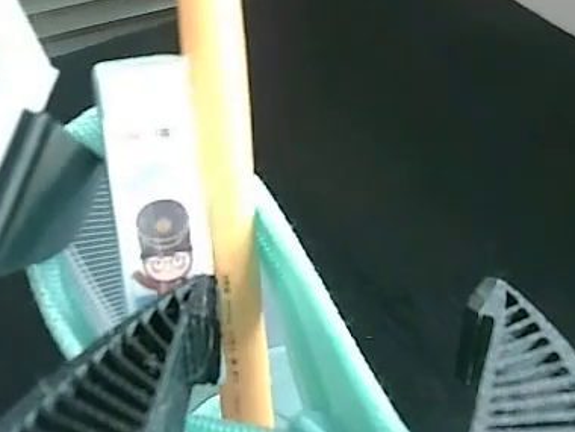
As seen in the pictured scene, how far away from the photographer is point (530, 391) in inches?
3.88

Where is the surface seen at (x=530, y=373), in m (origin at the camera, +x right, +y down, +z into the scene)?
(0.036, 0.023, 0.102)

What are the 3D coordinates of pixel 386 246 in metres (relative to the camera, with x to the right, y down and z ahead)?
(0.063, 0.019, 0.433)

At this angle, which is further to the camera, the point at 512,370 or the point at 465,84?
the point at 465,84

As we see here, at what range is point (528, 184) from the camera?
18.65 inches

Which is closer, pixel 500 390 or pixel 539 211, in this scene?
pixel 500 390

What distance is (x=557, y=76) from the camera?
569 millimetres

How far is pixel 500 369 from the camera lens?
10.4 cm

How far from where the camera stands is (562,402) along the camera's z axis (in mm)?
96

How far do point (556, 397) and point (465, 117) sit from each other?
1.507 ft

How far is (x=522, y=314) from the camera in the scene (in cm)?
11.8

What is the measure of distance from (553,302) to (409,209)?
0.349 ft

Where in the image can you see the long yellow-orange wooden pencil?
(211, 55)

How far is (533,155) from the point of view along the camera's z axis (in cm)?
49.6

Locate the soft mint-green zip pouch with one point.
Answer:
(360,396)

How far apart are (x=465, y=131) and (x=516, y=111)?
5.0 centimetres

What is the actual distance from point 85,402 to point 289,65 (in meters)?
0.517

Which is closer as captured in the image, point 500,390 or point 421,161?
point 500,390

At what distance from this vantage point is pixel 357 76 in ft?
1.895
